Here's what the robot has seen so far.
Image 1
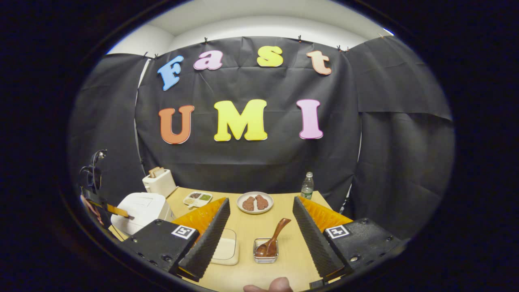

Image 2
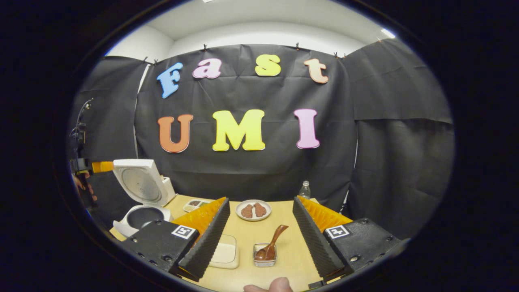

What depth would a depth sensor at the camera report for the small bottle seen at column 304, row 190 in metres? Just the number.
0.595

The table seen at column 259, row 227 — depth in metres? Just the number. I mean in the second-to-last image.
0.479

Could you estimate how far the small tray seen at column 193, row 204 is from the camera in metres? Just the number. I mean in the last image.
0.674

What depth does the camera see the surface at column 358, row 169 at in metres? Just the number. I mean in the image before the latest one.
0.819

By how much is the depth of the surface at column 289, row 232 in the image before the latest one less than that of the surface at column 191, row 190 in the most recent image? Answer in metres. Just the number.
0.422

